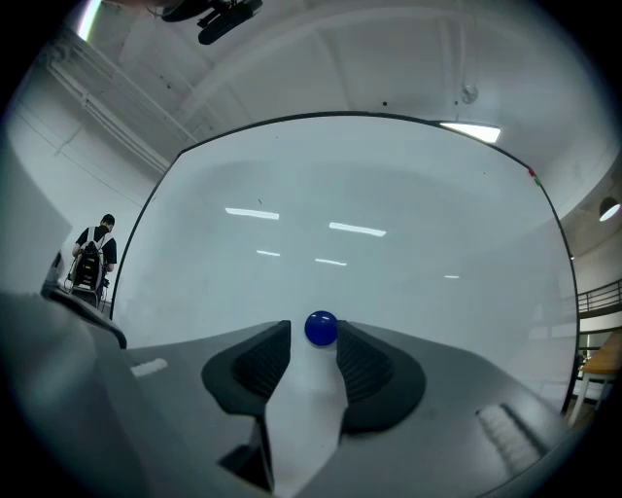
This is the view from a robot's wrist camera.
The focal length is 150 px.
Can you tell me which is farther away, the point at [205, 273] or the magnet seen at [319, 330]?
Answer:
point at [205, 273]
distance from camera to the point at [397, 219]? I need it in millimetres. No need to be exact. Just the number.
Answer:
149
Distance of the point at [374, 116] from the lens? I need it in millimetres. No need to be exact. Just the number.
Answer:
245
Who's farther from the camera here, the point at [329, 242] or the point at [345, 116]?
Answer:
point at [345, 116]
Can you measure the point at [374, 116] to the point at [329, 242]? I need it in millimetres. No need to be exact. Just the number.
Answer:
324
the depth at the point at [276, 290]? I need it in millimetres. No need to be exact. Just the number.
Answer:
139
what depth is the point at [292, 300] at
I need it in millimetres. No need to be exact. Just the number.
Answer:
134
How far is the point at [292, 300] from the magnet seen at [319, 330]? I need it in millimetres. No need to be exact. Just the number.
Answer:
37
